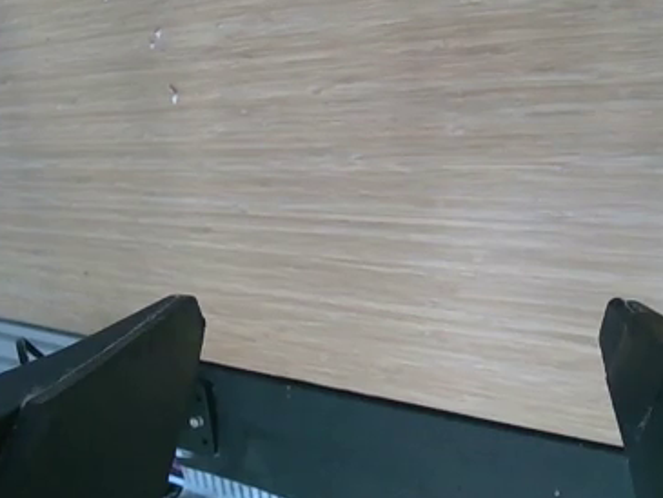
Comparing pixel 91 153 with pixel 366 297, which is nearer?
pixel 366 297

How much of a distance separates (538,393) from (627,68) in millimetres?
202

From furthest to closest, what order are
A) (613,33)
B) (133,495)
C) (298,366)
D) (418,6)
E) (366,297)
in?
(298,366)
(366,297)
(418,6)
(613,33)
(133,495)

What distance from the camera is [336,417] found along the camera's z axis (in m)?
0.537

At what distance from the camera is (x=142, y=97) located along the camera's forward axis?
1.905 feet

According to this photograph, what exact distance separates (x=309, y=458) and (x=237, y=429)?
7.7 centimetres

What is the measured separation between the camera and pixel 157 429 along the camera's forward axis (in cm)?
13.0

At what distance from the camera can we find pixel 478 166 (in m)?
0.417

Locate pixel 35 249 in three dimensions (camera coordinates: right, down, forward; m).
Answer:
(-0.287, 0.000, 0.730)

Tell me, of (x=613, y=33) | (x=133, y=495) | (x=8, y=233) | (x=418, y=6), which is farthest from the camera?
(x=8, y=233)

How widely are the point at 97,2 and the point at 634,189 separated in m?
0.445

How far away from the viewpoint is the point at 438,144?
1.411 ft

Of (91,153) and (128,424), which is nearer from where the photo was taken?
(128,424)

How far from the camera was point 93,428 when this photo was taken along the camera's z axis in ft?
0.348

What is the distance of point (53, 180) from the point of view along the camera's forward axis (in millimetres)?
682

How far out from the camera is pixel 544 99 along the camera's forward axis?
1.254ft

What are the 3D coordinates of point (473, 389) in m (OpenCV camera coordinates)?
(0.093, 0.092, 0.461)

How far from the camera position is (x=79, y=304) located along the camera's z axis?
70.8 centimetres

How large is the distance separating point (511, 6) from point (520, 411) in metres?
0.246

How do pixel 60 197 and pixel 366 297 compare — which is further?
pixel 60 197

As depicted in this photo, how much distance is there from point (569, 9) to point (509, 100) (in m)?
0.059

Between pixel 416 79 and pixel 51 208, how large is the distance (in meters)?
0.416

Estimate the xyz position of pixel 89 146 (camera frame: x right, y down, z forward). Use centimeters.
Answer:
(-20.7, -8.9, 63.7)
